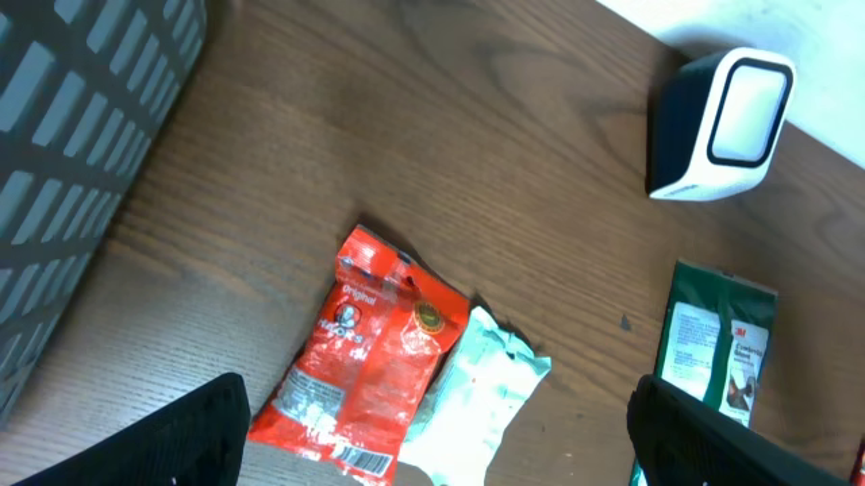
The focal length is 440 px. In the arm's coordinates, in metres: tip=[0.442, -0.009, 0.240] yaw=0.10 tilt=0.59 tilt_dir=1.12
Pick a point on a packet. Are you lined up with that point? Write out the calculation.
Packet: pixel (338, 413)
Spot straight below the gripper: (328, 304)
Gap right in the picture: about 0.008 m
Gap up in the picture: about -0.074 m
Picture right, in the arm's axes = (cos(yaw), sin(yaw)) = (cos(0.10), sin(0.10)) = (0.995, 0.100)
Picture up, in the arm's axes = (-sin(yaw), cos(yaw)) = (-0.100, 0.995)
Move = gap right * picture right + gap up * picture up = 0.008 * (0.995, 0.100) + (-0.074) * (-0.100, 0.995) = (0.015, -0.073) m
New position = tip + move = (0.442, -0.009) + (0.015, -0.073) = (0.457, -0.082) m
Length of the move = sqrt(0.015^2 + (-0.073)^2) = 0.075 m
Lined up (within 0.02 m)? 0.075 >= 0.02, so no
